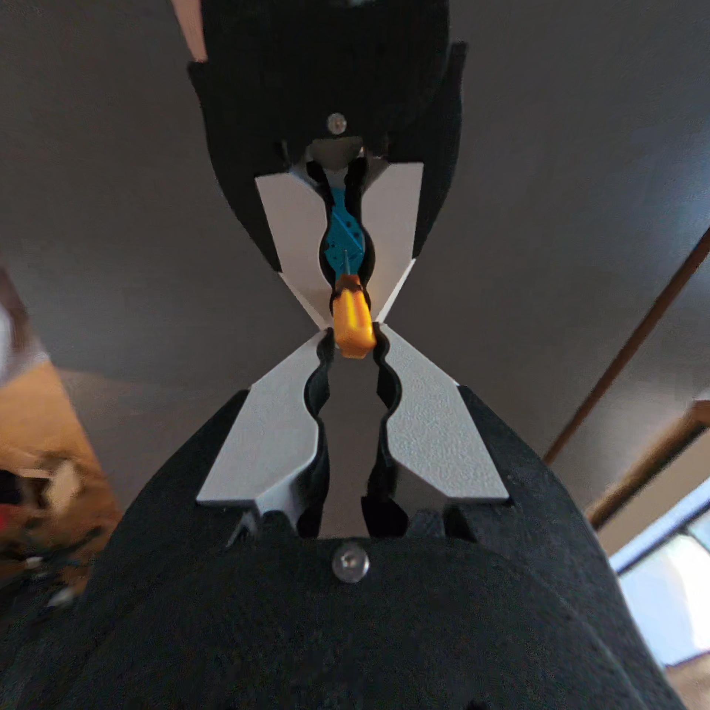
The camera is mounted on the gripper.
the surface at (x=491, y=298) distance from viewpoint = 28.9 centimeters
proximity winner the surface at (x=214, y=15) vs the surface at (x=614, y=375) = the surface at (x=214, y=15)
estimated depth of the surface at (x=363, y=110) = 9.9 centimeters
estimated 3D distance, the surface at (x=491, y=298) to the surface at (x=655, y=613) = 472.8 centimeters
